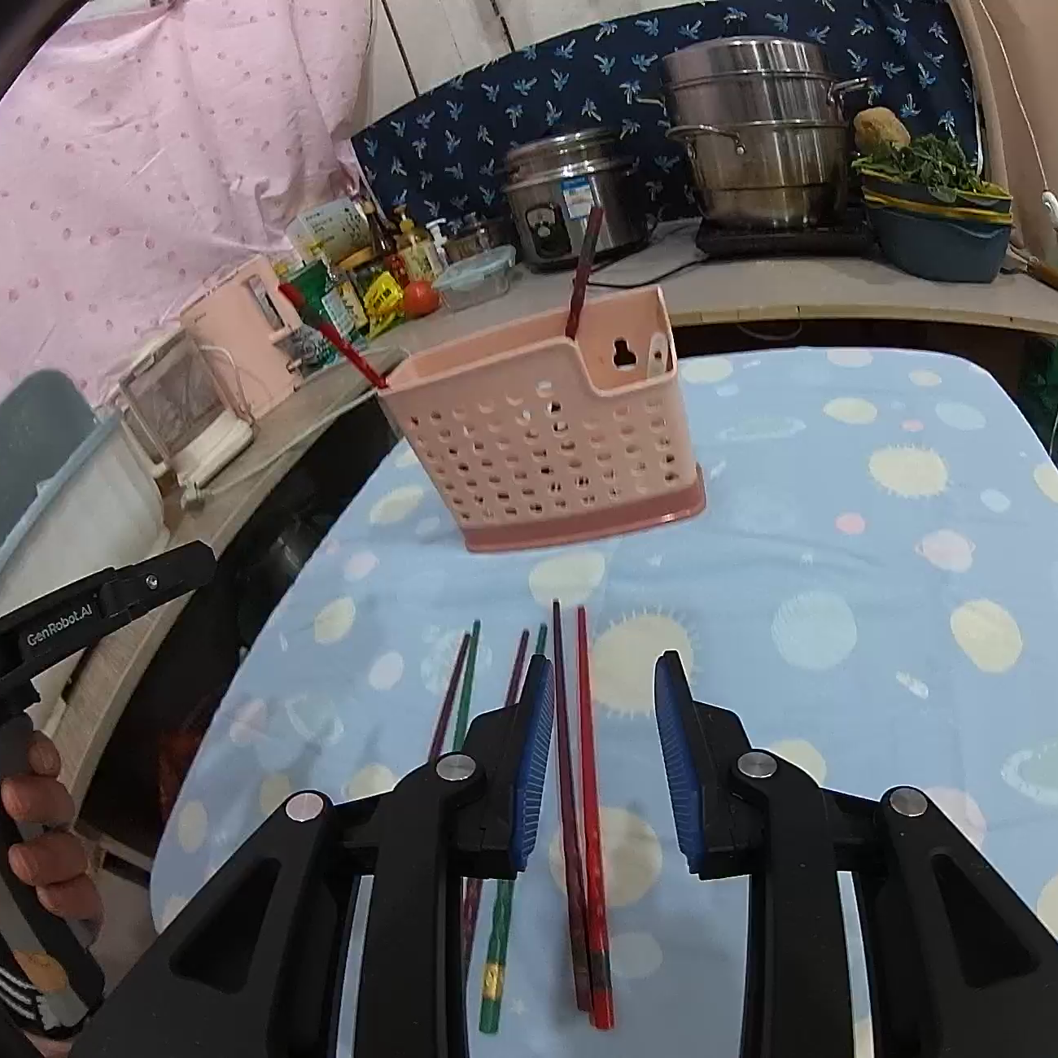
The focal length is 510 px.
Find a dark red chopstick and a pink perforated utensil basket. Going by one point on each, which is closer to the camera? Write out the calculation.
Dark red chopstick: pixel (597, 924), depth: about 17.5 cm
Pink perforated utensil basket: pixel (543, 439), depth: about 30.1 cm
Depths: 17.5 < 30.1
Answer: dark red chopstick
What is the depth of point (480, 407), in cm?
28.8
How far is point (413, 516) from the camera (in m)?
0.442
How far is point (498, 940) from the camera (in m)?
0.176
